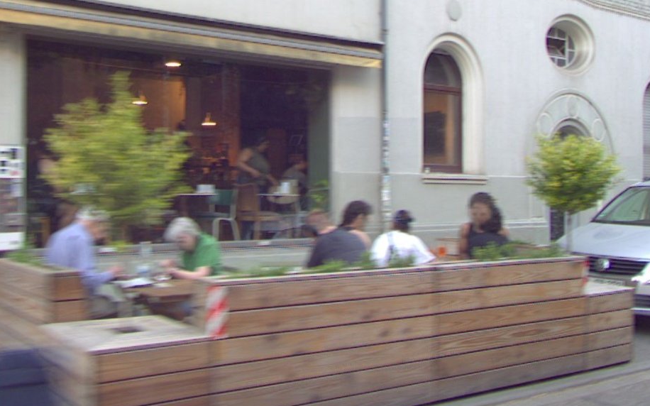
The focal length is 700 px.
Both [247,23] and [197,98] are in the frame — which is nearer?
[247,23]

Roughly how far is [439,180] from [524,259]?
5593 millimetres

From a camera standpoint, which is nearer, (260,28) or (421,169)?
(260,28)

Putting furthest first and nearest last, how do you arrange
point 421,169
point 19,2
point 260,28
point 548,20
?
point 548,20 > point 421,169 > point 260,28 > point 19,2

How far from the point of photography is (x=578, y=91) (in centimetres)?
1368

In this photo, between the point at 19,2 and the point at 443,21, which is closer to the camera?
the point at 19,2

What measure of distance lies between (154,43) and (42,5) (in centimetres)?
169

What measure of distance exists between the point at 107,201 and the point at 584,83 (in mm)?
11742

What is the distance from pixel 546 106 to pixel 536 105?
306 mm

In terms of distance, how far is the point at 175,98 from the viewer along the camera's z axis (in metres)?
15.4

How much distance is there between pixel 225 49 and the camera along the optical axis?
8.63m

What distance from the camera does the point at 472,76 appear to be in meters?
11.8

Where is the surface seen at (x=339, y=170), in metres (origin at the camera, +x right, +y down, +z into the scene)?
(0.18, -0.44, 9.88)

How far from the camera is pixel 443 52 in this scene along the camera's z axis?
1193 centimetres

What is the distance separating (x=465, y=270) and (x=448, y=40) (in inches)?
279

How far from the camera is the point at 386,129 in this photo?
34.4 feet

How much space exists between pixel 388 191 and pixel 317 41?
2.50m

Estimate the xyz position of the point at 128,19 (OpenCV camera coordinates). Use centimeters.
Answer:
(-219, -197, 753)

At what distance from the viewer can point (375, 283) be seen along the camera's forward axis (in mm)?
4647

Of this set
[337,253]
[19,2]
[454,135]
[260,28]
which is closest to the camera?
[337,253]

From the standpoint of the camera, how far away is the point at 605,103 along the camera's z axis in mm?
14224

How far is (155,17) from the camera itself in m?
7.66

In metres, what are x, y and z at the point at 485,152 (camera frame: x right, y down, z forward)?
(2.54, -0.80, 11.95)
